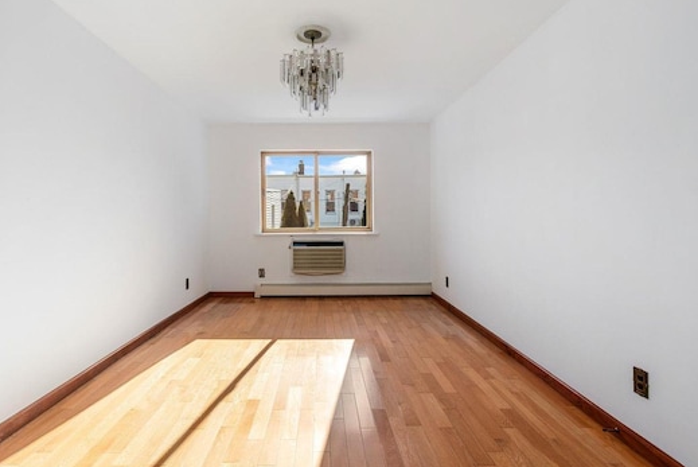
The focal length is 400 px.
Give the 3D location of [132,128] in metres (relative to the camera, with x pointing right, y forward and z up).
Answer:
(-1.79, 3.13, 0.87)

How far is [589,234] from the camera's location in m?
2.22

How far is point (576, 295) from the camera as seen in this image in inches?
92.5

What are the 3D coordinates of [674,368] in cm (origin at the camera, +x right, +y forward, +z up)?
(131, 174, -54)

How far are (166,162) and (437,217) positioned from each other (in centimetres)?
324

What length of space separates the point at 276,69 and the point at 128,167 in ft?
4.75

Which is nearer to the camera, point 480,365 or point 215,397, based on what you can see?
point 215,397

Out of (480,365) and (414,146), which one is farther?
(414,146)

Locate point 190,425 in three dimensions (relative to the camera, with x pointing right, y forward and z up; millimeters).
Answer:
(-813, 2021, -975)

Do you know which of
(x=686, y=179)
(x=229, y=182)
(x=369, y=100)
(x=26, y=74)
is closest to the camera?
(x=686, y=179)

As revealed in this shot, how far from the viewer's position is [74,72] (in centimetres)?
235

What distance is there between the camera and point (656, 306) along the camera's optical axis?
1814mm

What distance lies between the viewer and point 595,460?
6.00ft

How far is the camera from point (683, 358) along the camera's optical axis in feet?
5.54

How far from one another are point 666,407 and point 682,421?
81mm

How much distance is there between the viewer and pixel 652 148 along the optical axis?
5.89 ft

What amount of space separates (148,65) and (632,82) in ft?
10.7

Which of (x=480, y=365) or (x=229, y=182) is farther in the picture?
(x=229, y=182)

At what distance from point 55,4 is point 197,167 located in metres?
2.65

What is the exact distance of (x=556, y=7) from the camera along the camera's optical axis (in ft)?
7.83

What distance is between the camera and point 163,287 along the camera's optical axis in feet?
12.4

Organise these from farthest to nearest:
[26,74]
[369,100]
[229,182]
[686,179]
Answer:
[229,182] > [369,100] > [26,74] > [686,179]

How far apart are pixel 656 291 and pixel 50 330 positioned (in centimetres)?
303
